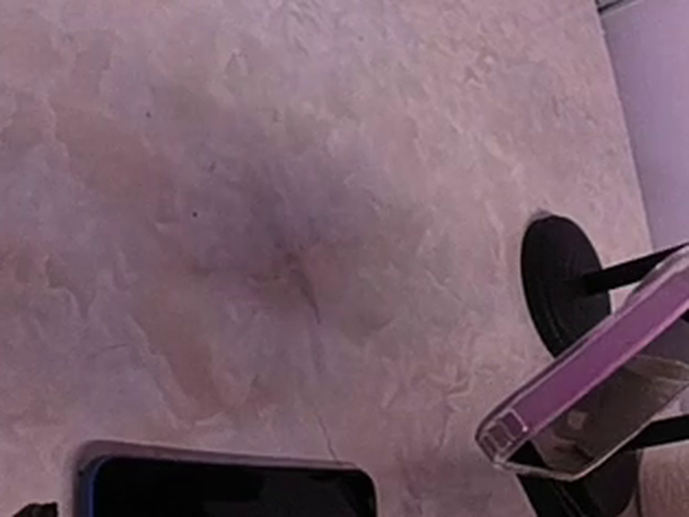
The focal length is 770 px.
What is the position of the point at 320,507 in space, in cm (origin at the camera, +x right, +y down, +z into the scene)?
(-1.1, 10.5, 31.7)

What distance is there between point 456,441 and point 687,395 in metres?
0.461

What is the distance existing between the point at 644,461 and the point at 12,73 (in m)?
0.531

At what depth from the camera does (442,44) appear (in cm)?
52.0

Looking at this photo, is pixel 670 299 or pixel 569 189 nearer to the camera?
pixel 670 299

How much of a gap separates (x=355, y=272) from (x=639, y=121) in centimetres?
60.3

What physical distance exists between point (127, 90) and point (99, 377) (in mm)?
119

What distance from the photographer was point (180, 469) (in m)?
0.270

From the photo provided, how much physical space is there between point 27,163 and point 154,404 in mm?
99

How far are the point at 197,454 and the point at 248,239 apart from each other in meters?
0.098

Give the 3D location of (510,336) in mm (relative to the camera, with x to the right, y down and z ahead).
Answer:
(105, 50, 483)

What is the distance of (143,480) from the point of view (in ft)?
0.842

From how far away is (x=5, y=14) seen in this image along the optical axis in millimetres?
267

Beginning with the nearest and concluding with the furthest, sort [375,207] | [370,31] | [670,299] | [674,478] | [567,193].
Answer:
[670,299], [375,207], [370,31], [674,478], [567,193]

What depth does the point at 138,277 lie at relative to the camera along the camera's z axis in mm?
290

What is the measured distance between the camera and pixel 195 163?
0.325 m

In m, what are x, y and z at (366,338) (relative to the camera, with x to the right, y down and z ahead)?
(0.011, 0.039, 0.379)

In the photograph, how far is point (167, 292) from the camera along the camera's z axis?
298 millimetres

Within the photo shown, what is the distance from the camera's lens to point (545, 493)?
237 mm

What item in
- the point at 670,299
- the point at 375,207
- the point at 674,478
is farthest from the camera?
the point at 674,478

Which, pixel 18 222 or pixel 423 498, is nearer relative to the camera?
pixel 18 222

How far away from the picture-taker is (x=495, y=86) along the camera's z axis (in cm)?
56.4

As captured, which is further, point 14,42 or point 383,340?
point 383,340
